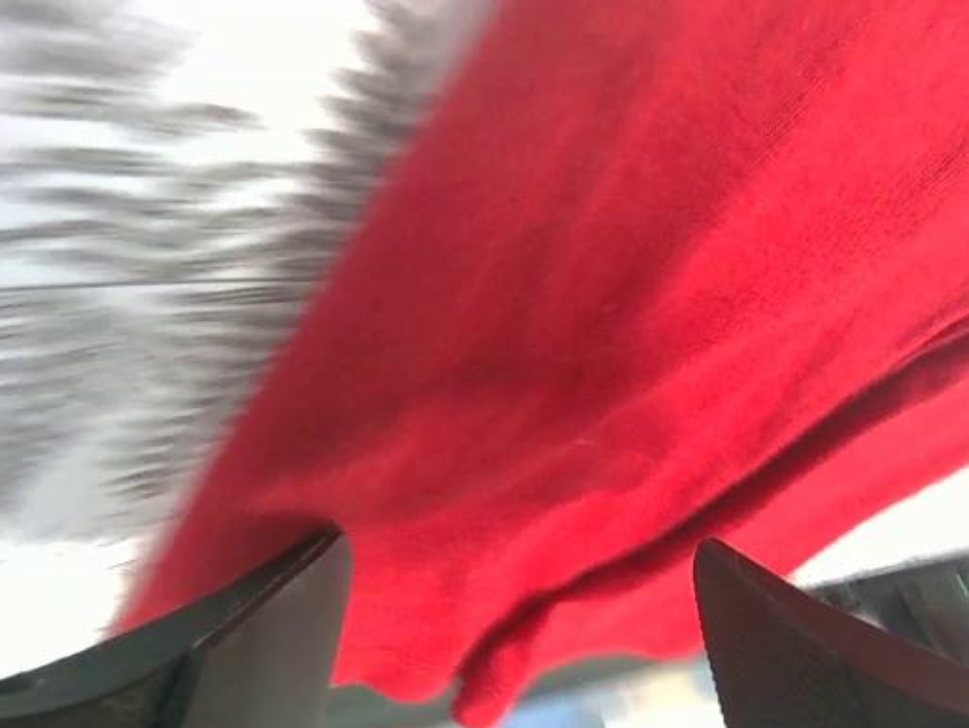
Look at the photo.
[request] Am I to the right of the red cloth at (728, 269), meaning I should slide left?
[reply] No
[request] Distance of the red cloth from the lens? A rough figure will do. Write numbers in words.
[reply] Eleven centimetres
